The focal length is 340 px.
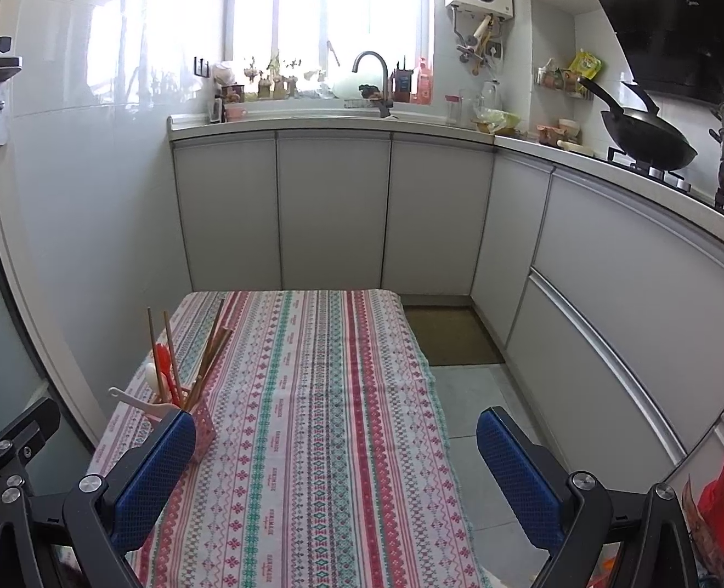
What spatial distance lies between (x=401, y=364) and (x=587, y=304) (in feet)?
1.630

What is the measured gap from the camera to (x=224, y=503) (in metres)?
0.386

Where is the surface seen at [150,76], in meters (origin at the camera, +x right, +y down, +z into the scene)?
(-0.676, -0.737, 0.778)

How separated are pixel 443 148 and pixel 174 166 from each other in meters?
1.016

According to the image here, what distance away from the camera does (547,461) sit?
0.079 m

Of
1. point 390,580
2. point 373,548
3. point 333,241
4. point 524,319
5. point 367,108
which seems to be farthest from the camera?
point 367,108

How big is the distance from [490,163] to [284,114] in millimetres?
998

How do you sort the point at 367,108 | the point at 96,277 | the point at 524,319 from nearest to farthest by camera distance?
the point at 96,277 → the point at 524,319 → the point at 367,108

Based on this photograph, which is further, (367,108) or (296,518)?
(367,108)

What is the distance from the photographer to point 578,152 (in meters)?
1.209

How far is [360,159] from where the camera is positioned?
3.784 feet

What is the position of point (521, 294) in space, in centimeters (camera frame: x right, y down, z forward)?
(53.2, -0.4, 103.5)

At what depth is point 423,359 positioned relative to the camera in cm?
71.6

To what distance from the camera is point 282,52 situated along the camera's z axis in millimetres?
1453

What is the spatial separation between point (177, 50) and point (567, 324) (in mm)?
1628

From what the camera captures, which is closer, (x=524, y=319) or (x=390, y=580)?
(x=390, y=580)

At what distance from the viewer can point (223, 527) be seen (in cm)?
35.4

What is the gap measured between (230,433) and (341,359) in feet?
0.918

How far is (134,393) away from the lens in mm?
534

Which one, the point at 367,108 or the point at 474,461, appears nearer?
the point at 474,461

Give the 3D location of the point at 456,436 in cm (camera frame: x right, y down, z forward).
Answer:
(28.3, 41.2, 90.1)

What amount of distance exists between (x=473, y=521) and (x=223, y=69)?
80.86 inches

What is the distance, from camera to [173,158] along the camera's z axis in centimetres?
106.5
